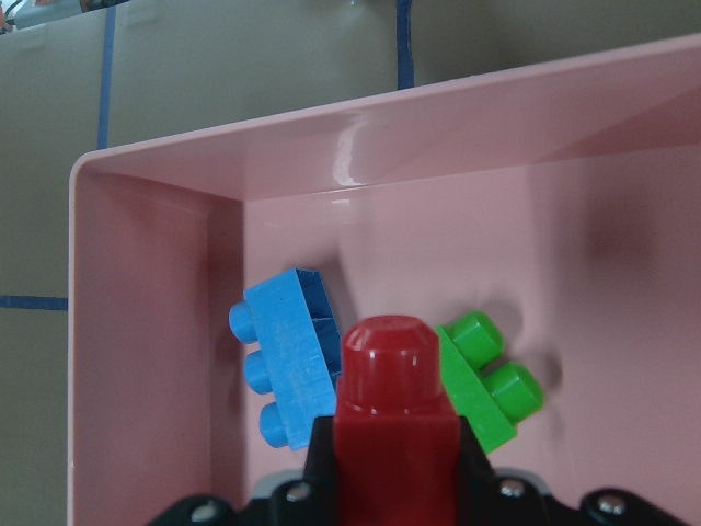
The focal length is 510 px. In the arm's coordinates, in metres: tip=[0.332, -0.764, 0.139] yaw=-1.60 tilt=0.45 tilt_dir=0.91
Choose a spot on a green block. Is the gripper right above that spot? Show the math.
Green block: at (500, 399)
Where the gripper would land: (390, 446)
Gap right in the image ~ 0.023 m
Gap up in the image ~ 0.004 m
Image right, in the arm's axes = (cos(yaw), sin(yaw)) = (cos(-1.60), sin(-1.60)) = (-0.029, -1.000)
Image up, in the arm's axes = (-sin(yaw), cos(yaw)) = (1.000, -0.029)
Move = gap right * image right + gap up * image up = 0.023 * (-0.029, -1.000) + 0.004 * (1.000, -0.029) = (0.003, -0.023) m
New position = tip + move = (0.332, -0.764) + (0.003, -0.023) = (0.335, -0.787) m
Length of the move = sqrt(0.003**2 + (-0.023)**2) = 0.023 m
Lined up (within 0.02 m)? 0.023 >= 0.02, so no
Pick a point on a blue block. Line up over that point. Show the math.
Blue block: at (283, 312)
Where the gripper would land: (390, 446)
Gap right in the image ~ -0.090 m
Gap up in the image ~ 0.048 m
Image right, in the arm's axes = (cos(yaw), sin(yaw)) = (cos(-1.60), sin(-1.60)) = (-0.029, -1.000)
Image up, in the arm's axes = (-sin(yaw), cos(yaw)) = (1.000, -0.029)
Move = gap right * image right + gap up * image up = -0.090 * (-0.029, -1.000) + 0.048 * (1.000, -0.029) = (0.051, 0.089) m
New position = tip + move = (0.332, -0.764) + (0.051, 0.089) = (0.383, -0.675) m
Length of the move = sqrt(0.051**2 + 0.089**2) = 0.103 m
Lined up to begin with (within 0.02 m)? 0.103 >= 0.02, so no
